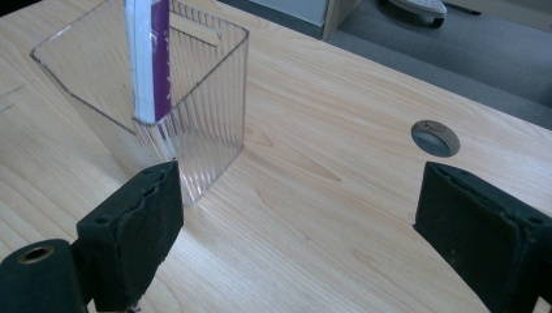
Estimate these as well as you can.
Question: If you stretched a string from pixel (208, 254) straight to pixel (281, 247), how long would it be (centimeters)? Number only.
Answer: 5.5

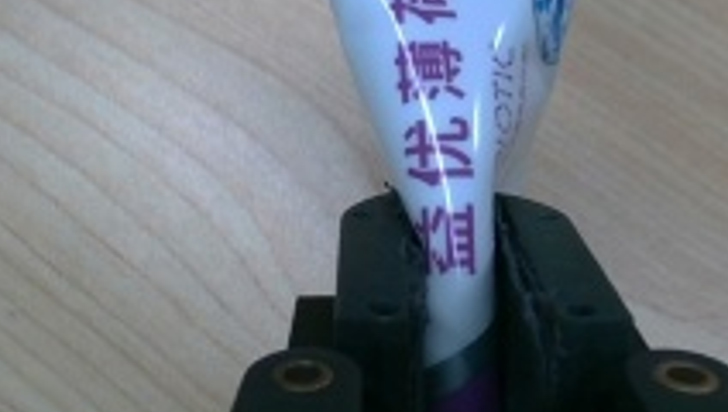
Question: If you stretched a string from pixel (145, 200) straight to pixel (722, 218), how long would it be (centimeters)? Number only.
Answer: 12.0

